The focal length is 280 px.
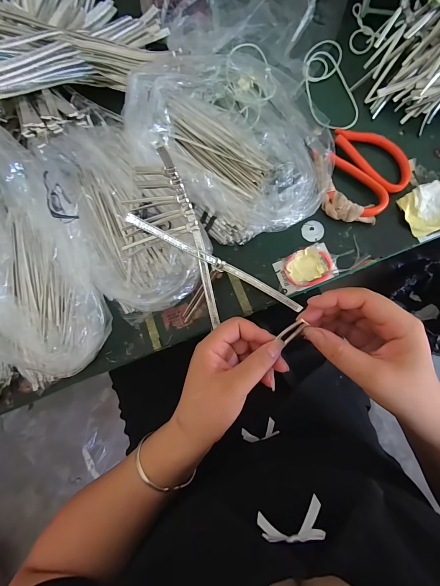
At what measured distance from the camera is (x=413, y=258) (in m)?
0.852

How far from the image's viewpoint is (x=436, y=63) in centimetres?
26.3

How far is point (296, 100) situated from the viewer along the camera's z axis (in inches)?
12.41

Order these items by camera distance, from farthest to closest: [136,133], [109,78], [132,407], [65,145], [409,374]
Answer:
[132,407]
[109,78]
[65,145]
[136,133]
[409,374]

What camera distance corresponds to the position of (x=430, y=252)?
2.634 ft

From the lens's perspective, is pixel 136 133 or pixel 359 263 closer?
pixel 136 133

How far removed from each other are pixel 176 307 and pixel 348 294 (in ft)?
0.608

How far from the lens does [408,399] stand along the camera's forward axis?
0.215 metres

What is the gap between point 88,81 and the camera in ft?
1.118

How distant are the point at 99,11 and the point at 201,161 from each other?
25.5 centimetres

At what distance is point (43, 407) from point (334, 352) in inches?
44.35

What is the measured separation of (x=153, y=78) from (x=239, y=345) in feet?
0.938

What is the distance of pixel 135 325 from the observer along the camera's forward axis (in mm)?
323

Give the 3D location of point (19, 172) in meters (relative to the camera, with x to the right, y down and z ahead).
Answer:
(-0.186, -0.113, 0.264)

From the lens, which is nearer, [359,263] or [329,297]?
[329,297]

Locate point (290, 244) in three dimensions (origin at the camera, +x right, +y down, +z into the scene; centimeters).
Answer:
(8.2, -5.6, 31.4)

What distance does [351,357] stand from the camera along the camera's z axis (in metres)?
0.219

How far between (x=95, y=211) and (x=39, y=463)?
1.055 meters

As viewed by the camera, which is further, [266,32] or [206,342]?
[266,32]

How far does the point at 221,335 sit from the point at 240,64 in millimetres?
321

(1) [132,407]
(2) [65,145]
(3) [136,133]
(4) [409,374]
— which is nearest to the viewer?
(4) [409,374]

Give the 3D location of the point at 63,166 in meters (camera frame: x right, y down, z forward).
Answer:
(-0.175, -0.143, 0.317)

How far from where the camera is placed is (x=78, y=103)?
1.072 feet
